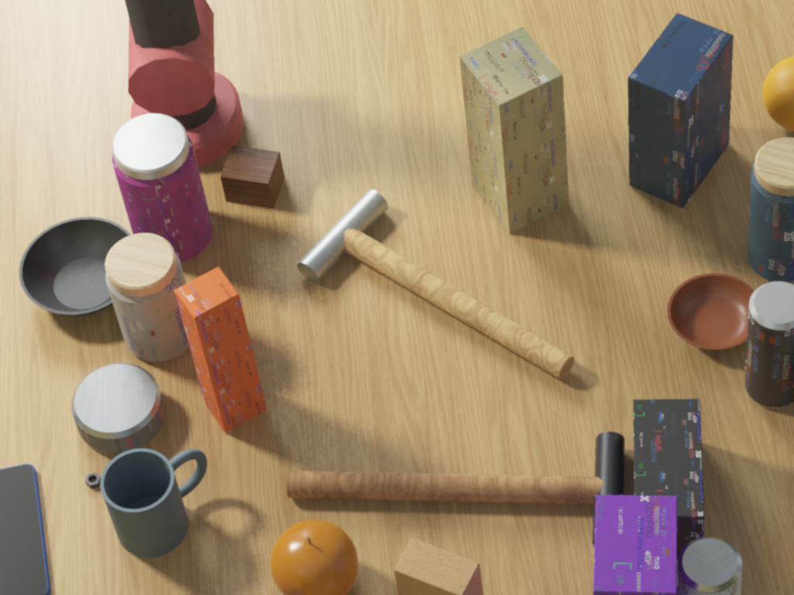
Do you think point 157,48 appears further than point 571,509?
Yes

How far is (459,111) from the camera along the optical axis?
8.036 feet

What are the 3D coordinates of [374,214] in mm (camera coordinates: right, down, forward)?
(-22, -82, 2356)

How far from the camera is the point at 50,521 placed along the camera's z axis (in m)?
2.200

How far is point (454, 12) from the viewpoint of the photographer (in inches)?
99.63

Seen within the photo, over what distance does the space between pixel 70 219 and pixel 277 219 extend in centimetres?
20.5

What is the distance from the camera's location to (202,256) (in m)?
2.368

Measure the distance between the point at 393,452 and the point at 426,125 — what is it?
396mm

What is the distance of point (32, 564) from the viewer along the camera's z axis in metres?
2.166

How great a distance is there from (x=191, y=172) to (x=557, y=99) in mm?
357

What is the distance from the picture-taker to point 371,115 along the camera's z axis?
245.7cm

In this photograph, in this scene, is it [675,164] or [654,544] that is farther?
[675,164]

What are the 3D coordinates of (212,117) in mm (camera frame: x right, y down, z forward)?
(-188, -184, 2428)

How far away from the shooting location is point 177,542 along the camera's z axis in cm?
216.9

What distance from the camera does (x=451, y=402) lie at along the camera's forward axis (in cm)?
223.9

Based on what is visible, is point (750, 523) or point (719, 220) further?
point (719, 220)

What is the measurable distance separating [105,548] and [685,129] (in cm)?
66.9
